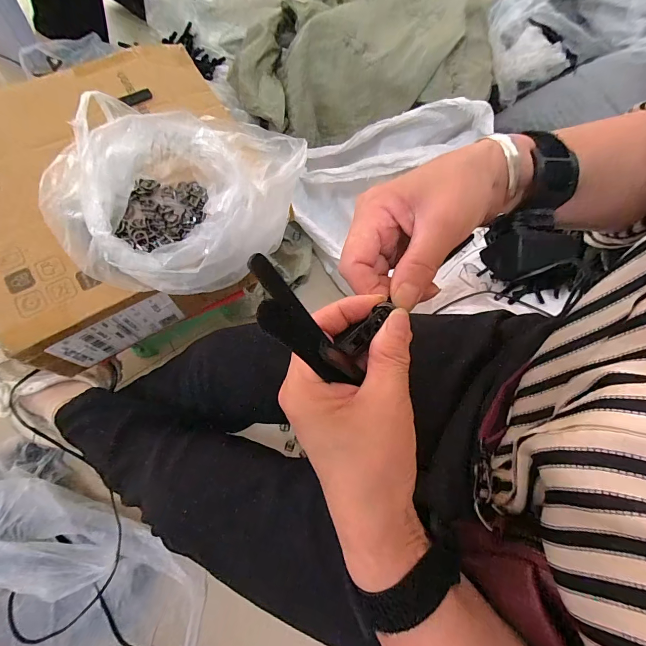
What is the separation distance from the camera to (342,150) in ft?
2.51

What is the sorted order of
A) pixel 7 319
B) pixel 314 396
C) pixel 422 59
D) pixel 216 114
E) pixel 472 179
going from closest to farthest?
pixel 314 396 → pixel 472 179 → pixel 7 319 → pixel 216 114 → pixel 422 59

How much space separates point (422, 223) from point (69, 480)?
0.74 meters

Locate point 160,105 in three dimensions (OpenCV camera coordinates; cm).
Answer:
(-23.5, -31.3, 51.1)

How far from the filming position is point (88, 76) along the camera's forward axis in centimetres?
50.8

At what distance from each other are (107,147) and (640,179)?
45.2 centimetres

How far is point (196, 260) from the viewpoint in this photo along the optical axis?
0.39 meters

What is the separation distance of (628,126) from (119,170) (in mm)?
441

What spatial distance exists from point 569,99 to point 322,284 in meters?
0.74

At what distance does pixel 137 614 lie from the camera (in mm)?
552

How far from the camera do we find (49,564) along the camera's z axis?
1.631ft

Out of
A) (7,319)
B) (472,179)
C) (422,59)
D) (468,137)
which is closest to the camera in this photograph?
(472,179)

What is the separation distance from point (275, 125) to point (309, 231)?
230 millimetres

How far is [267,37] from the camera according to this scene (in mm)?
725

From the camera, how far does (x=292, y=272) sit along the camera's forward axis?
732 millimetres

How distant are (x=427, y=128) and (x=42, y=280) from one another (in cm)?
72.7

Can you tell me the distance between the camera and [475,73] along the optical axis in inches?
31.53

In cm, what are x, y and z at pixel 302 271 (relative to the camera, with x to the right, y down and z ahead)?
(-4.1, -10.5, 72.7)

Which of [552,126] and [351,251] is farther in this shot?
[552,126]

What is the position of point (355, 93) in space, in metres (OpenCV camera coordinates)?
(0.068, -0.472, 0.729)

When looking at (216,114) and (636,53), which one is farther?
(636,53)

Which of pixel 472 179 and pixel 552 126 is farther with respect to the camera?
pixel 552 126

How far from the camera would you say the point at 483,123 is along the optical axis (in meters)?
0.78
